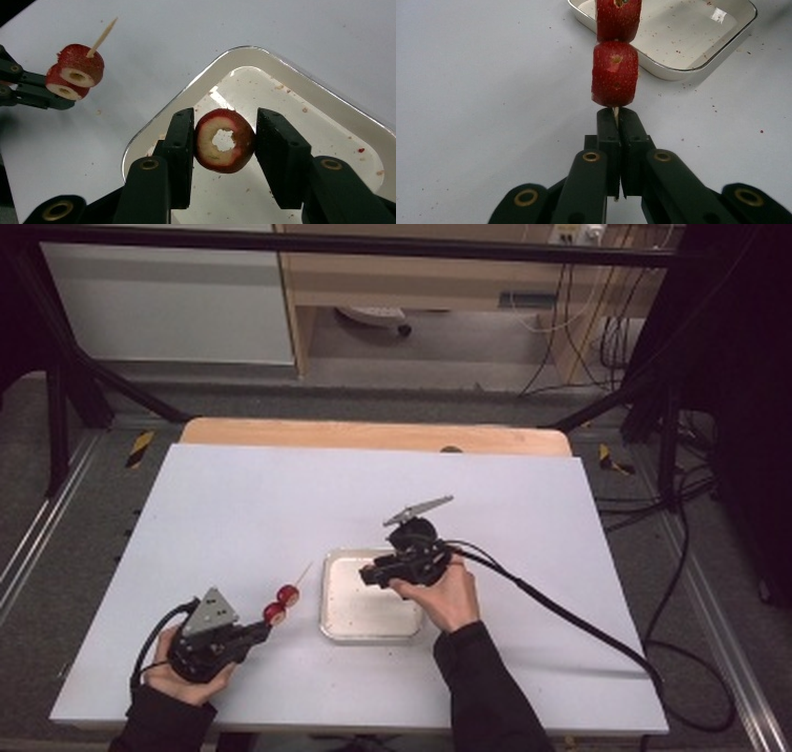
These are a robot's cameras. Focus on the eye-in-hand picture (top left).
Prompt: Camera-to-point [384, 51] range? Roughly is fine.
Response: Approximately 17 cm.

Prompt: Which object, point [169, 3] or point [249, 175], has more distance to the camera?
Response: Point [169, 3].

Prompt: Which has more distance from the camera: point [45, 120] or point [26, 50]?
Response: Point [26, 50].

